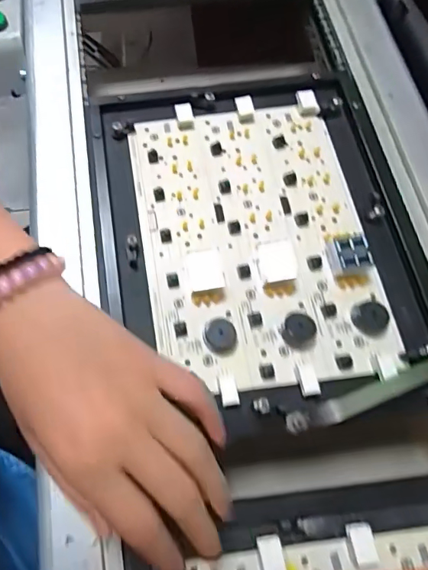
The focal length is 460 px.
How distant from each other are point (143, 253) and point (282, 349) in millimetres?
116

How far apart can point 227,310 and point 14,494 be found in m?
0.255

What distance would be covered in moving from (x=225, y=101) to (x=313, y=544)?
0.316 meters

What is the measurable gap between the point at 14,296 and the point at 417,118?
13.63 inches

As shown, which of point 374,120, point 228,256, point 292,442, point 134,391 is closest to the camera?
point 134,391

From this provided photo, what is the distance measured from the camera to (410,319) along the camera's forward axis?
0.363 meters

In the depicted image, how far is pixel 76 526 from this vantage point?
0.293 m

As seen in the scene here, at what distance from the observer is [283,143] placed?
380 millimetres

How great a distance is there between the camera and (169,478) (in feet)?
0.771

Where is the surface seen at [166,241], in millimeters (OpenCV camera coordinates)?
(-38, -35, 348)

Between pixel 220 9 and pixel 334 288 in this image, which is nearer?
pixel 334 288

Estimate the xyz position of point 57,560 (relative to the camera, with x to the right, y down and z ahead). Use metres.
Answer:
(-0.093, 0.153, 0.288)

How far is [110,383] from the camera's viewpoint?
0.744 feet

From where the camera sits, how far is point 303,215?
36.5 cm

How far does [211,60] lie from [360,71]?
0.627ft

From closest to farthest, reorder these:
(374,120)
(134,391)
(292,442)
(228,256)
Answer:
(134,391)
(292,442)
(228,256)
(374,120)

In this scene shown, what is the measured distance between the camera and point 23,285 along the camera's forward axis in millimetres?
226

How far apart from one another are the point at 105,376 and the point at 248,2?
15.80 inches

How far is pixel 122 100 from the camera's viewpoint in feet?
1.175

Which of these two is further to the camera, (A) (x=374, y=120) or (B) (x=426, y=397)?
(A) (x=374, y=120)

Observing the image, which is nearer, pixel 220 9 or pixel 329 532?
pixel 329 532

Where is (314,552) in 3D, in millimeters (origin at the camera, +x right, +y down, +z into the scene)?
(52, 149, 324)

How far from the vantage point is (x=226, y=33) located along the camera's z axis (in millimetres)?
478
